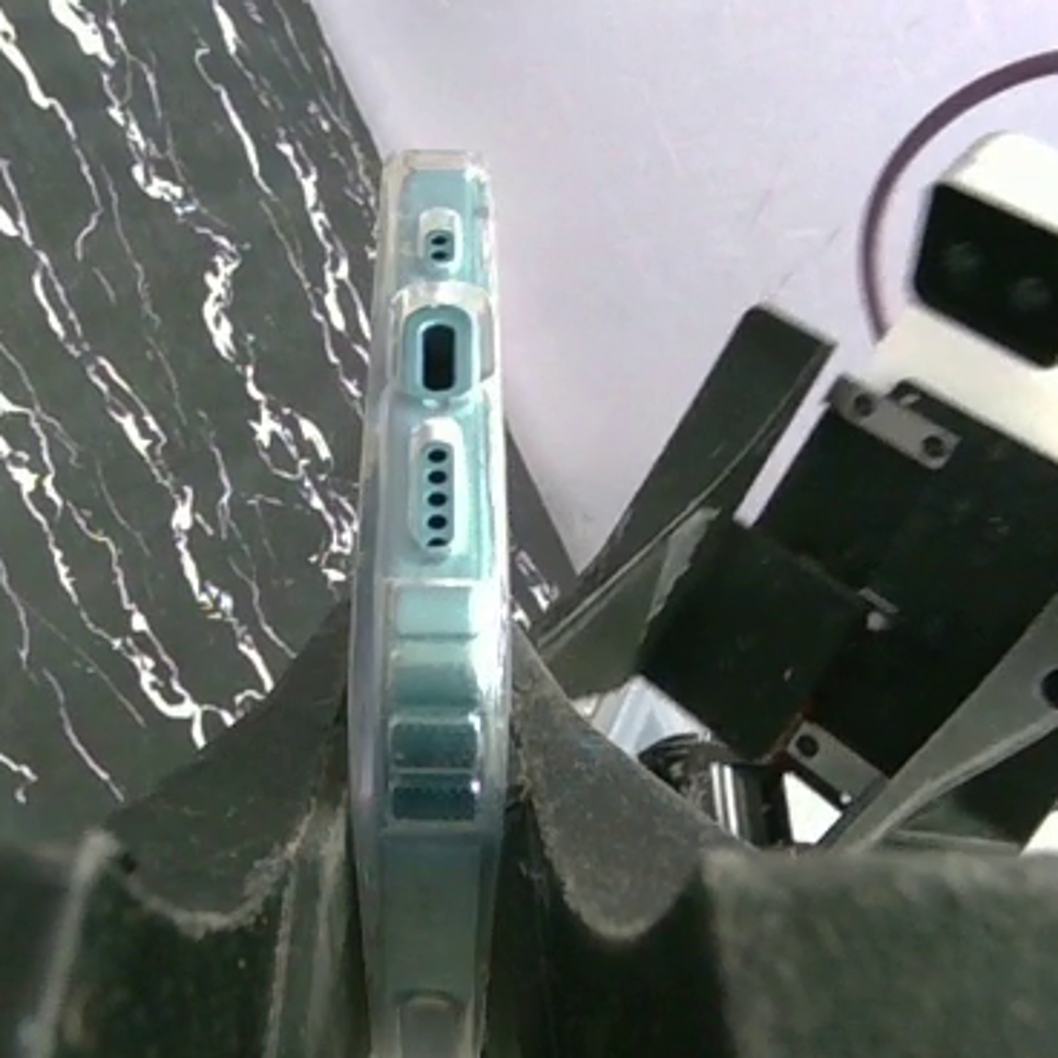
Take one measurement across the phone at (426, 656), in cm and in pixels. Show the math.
True span ≈ 1.2 cm
Edge pixels: (352, 656), (507, 656)
Span in the image = 507 − 352 = 155 px
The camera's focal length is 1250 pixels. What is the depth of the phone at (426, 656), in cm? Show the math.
Depth = focal length × true span ÷ span in the image = 1250 × 1.2 ÷ 155 = 9.7 cm
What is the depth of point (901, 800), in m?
0.239
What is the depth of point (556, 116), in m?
0.771
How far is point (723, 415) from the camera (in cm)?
29.7
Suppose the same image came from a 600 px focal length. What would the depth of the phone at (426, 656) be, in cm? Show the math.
Depth = focal length × true span ÷ span in the image = 600 × 1.2 ÷ 155 = 4.6 cm
